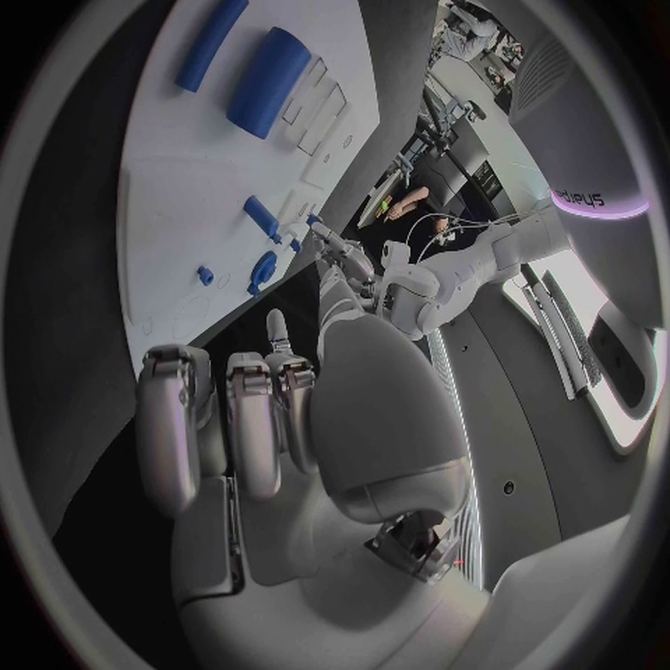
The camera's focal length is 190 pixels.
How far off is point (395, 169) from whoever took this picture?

Its depth is about 142.0cm.

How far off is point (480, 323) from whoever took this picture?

Its depth is about 177.4cm.

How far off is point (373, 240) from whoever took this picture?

Its depth is about 270.0cm.

